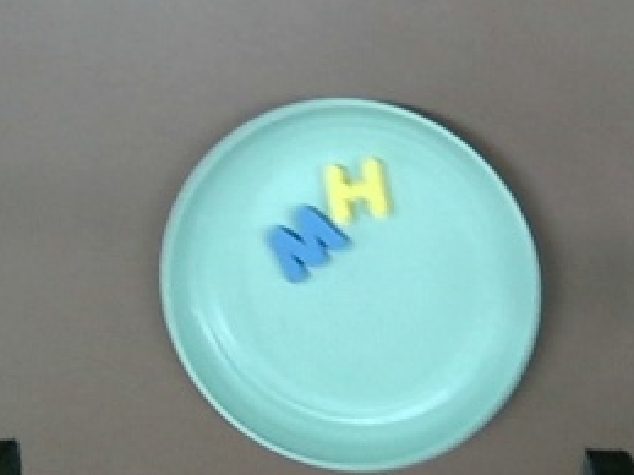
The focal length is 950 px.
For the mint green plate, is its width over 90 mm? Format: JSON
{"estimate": true}
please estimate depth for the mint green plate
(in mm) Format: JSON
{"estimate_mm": 522}
